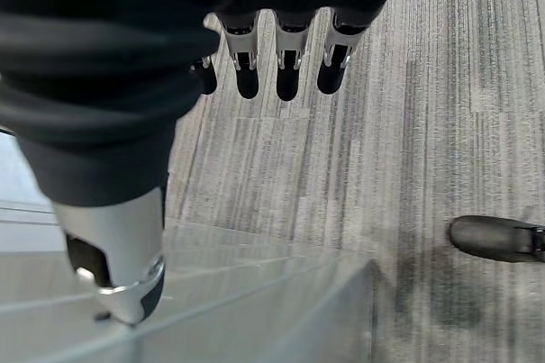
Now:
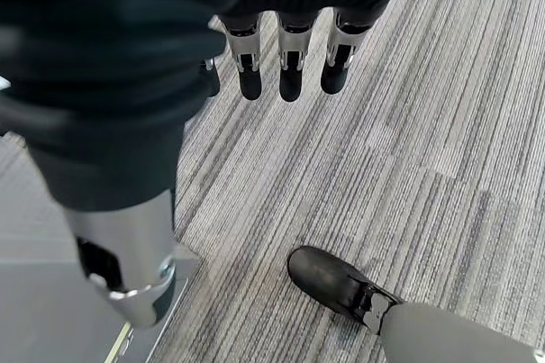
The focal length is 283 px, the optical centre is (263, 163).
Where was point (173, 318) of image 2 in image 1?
[368, 313]
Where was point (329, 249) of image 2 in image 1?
[481, 213]
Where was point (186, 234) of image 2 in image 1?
[343, 242]
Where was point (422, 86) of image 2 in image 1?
[500, 41]
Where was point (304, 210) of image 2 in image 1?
[441, 188]
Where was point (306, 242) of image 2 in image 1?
[457, 214]
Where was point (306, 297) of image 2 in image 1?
[480, 260]
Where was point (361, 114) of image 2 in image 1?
[454, 87]
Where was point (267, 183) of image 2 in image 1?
[395, 177]
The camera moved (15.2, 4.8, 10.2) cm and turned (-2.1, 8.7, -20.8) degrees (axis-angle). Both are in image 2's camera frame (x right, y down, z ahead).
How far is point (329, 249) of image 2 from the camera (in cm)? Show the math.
Match in image 1: (481, 213)
Lens distortion: small
With the camera's turn undone = (481, 213) rotated by (2.1, -8.7, 20.8) degrees = (392, 258)
Disparity in x = 392 − 329 = 63 px
Pixels from centre = 392 − 263 = 129 px
Depth = (focal length × move right − pixels from centre × move ahead) ÷ disparity = (283 × 15.2 − 129 × 10.2) ÷ 63 = (4301.6 − 1315.8) ÷ 63 = 2985.8 ÷ 63 = 47.4 cm
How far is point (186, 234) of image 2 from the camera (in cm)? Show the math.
Match in image 1: (343, 242)
Lens distortion: small
With the camera's turn undone = (343, 242) rotated by (2.1, -8.7, 20.8) degrees = (269, 244)
Disparity in x = 269 − 186 = 83 px
Pixels from centre = 269 − 263 = 6 px
Depth = (focal length × move right − pixels from centre × move ahead) ÷ disparity = (283 × 15.2 − 6 × 10.2) ÷ 83 = (4301.6 − 61.2) ÷ 83 = 4240.4 ÷ 83 = 51.1 cm
